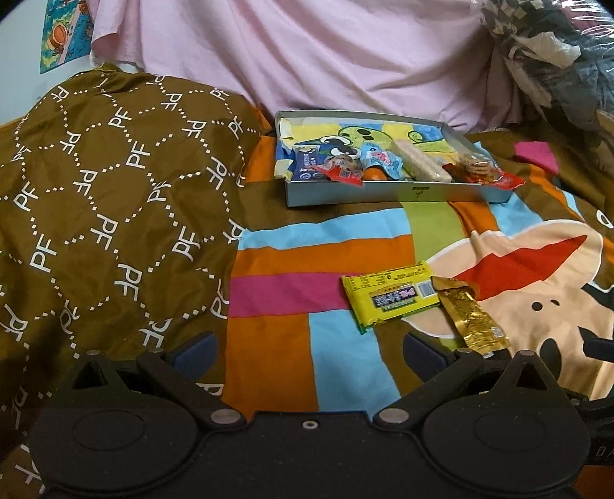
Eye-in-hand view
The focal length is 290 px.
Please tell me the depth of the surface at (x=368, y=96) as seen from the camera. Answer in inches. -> ~18.7 in
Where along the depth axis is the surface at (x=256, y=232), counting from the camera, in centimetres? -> ~33.0 cm
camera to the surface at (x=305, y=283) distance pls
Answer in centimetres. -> ~27.4 cm
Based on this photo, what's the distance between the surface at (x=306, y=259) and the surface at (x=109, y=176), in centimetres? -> ~24.2 cm
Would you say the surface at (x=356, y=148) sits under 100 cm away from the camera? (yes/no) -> yes
